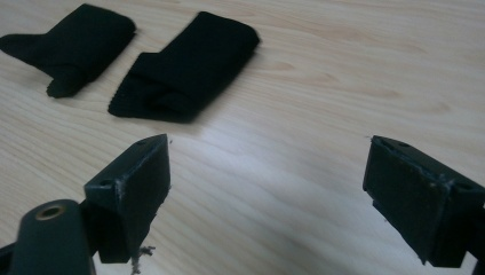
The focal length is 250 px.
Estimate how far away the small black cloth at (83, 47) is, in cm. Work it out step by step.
Physical size ≈ 9.7 cm
Opposite edges: (36, 66), (135, 27)
Size in pixels = √((135 − 36)² + (66 − 27)²) = 106 px
Depth = focal length × physical size / size in pixels = 250 × 9.7 / 106 = 22.9 cm
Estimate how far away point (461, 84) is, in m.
0.18
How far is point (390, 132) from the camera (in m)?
0.17
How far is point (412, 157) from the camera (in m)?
0.08
